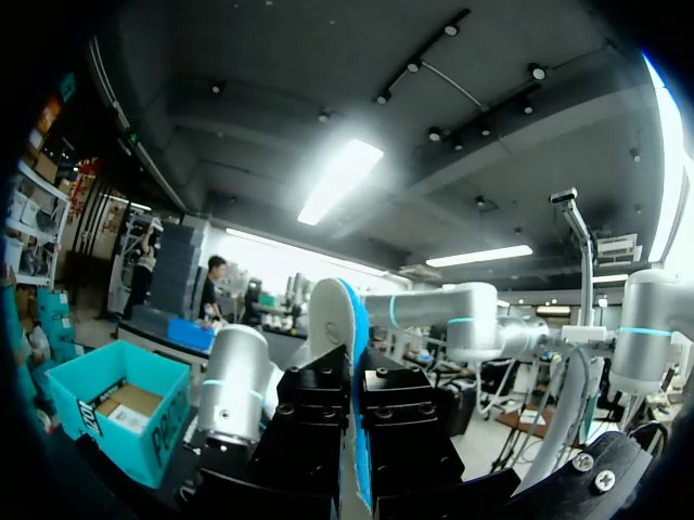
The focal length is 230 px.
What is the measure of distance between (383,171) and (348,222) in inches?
59.00

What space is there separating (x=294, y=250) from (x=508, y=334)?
495.4 centimetres

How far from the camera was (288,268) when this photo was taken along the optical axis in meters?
4.979

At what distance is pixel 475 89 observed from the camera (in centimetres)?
132.0

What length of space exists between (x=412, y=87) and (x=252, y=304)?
414.1 centimetres

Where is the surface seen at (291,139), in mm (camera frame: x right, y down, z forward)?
(-772, -1571, 2440)

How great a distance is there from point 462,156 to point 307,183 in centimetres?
237.4

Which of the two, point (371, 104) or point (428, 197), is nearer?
point (371, 104)

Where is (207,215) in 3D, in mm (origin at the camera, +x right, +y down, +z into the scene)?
(-3216, -1136, 4218)

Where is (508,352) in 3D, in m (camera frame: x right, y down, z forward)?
(0.423, 0.236, 0.493)

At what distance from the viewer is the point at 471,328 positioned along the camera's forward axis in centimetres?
43.3

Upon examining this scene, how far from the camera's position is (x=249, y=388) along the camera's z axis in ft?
0.899

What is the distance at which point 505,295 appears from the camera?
5.257 metres

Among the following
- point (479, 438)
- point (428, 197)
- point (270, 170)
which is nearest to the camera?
point (479, 438)

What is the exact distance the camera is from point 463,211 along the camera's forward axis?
10.459ft

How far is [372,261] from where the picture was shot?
518.6 cm

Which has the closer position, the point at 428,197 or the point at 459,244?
the point at 428,197

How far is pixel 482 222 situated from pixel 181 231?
406.1 centimetres

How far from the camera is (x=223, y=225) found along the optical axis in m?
4.562

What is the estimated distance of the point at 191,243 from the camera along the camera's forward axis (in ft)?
4.718

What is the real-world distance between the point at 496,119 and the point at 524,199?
1.527m

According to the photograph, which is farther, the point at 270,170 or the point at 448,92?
the point at 270,170

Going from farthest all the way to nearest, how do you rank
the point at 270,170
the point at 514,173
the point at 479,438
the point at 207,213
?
the point at 207,213 → the point at 270,170 → the point at 514,173 → the point at 479,438
